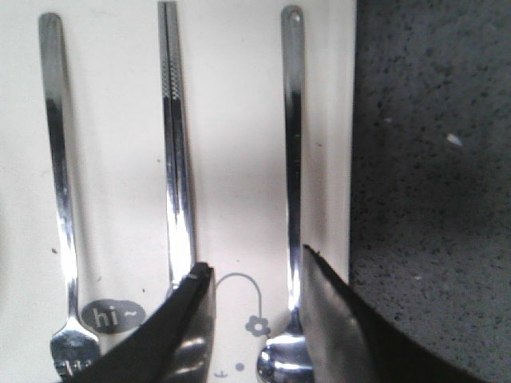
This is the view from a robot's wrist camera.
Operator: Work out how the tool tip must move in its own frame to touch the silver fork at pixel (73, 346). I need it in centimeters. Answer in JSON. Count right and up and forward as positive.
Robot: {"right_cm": -8.6, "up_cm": -6.5, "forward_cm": 4.7}
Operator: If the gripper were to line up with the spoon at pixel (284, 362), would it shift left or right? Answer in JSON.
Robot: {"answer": "right"}
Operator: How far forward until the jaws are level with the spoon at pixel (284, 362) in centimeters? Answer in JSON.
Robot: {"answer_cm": 5.4}
